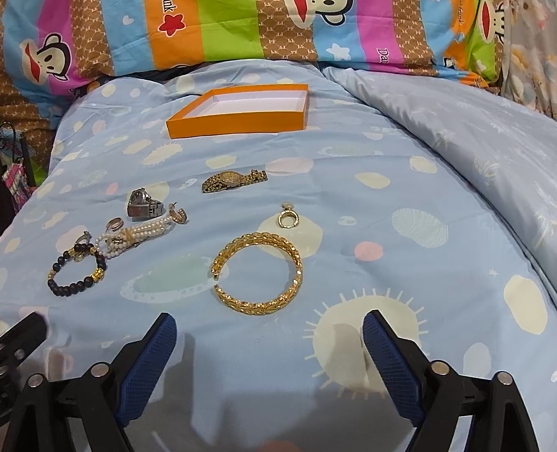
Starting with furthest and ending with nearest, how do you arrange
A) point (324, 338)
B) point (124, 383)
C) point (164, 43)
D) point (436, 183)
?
point (164, 43) → point (436, 183) → point (324, 338) → point (124, 383)

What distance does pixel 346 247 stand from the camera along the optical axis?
0.563 feet

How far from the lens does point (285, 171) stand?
25.3cm

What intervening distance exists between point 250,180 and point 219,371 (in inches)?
6.85

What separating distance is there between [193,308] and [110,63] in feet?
2.452

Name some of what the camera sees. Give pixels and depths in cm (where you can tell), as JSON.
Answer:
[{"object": "gold bangle", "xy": [258, 275]}, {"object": "gold watch", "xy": [234, 181], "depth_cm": 23.7}, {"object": "bedspread", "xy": [456, 175], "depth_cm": 24.4}, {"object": "open orange box", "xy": [242, 111]}, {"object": "gold ring", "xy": [289, 218]}, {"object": "dark bead bracelet", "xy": [76, 270]}]

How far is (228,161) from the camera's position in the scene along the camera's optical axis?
0.279m

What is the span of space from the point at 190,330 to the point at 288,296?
60mm

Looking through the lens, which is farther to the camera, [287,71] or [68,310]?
[287,71]

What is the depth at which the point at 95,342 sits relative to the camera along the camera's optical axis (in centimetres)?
12.3

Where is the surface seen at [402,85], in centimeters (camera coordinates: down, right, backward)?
(-31.3, 27.0, -45.7)

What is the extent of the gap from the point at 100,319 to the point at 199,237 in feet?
0.317

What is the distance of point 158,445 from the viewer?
0.081m

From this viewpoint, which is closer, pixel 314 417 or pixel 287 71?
pixel 314 417

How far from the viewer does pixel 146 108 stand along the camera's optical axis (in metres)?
0.556

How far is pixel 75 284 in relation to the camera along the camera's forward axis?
154mm

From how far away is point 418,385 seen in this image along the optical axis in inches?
2.36

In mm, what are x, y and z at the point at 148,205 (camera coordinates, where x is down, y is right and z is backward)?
(-20, -116, -210)
